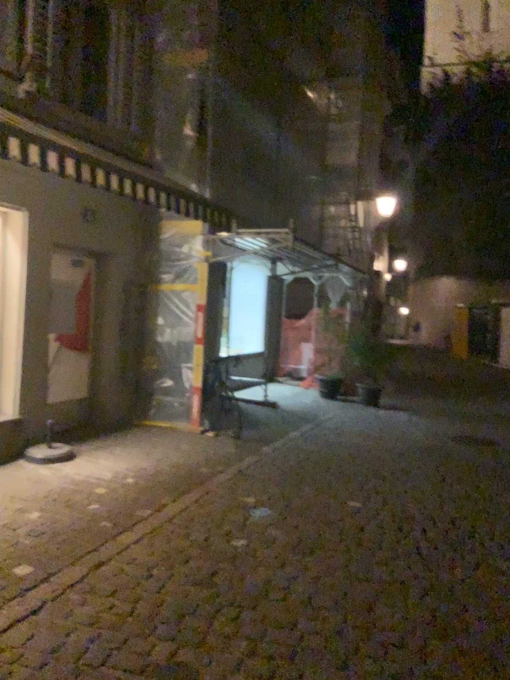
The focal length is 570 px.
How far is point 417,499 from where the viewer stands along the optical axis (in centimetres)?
482

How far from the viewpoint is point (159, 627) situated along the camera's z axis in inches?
113

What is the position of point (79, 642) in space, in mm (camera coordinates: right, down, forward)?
(-831, 1479, 2723)

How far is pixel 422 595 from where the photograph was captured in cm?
326

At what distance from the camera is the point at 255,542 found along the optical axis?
3.92 meters

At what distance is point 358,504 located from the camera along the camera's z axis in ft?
15.5

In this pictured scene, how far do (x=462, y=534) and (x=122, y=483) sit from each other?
9.14 feet

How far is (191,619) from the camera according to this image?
2.94 m

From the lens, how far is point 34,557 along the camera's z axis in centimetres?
350

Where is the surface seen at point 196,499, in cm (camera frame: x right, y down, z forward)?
(-47, 137, 470)

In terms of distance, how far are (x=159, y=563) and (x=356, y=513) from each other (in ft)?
5.65

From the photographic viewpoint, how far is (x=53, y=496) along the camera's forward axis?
4535 millimetres

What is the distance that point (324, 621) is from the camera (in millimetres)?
2934

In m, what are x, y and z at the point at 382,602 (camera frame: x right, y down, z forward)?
(0.71, 1.49, 3.15)
